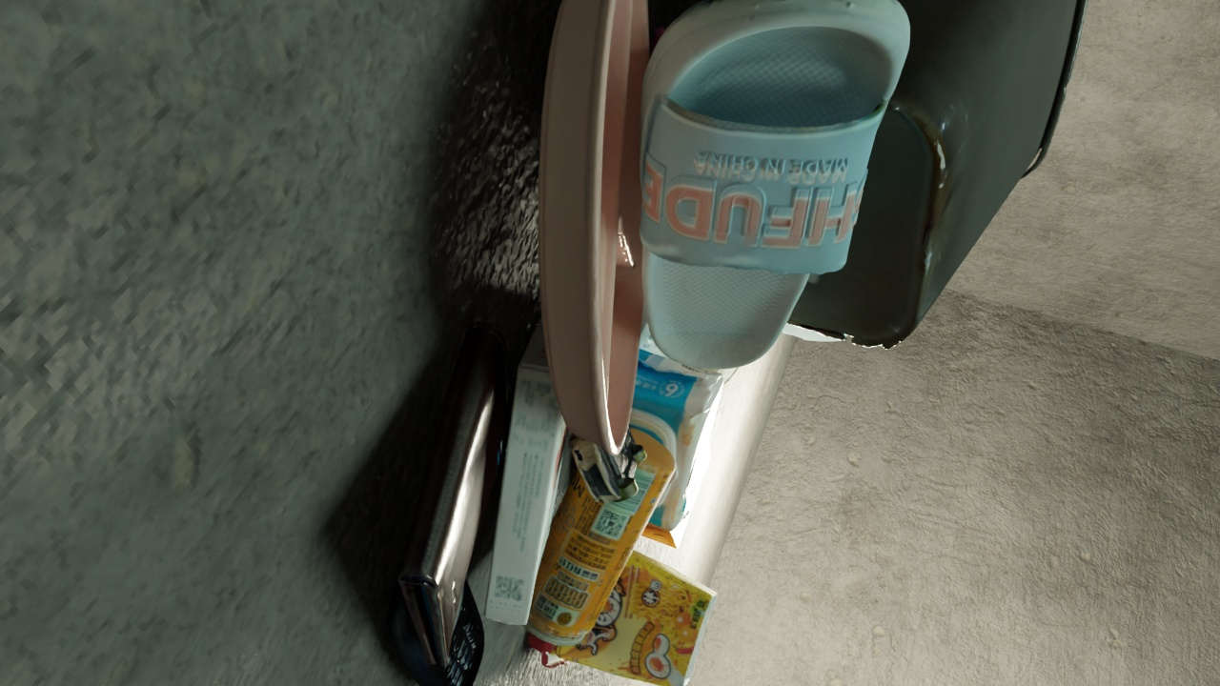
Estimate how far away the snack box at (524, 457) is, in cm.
48.2
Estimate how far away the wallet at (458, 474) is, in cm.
38.1
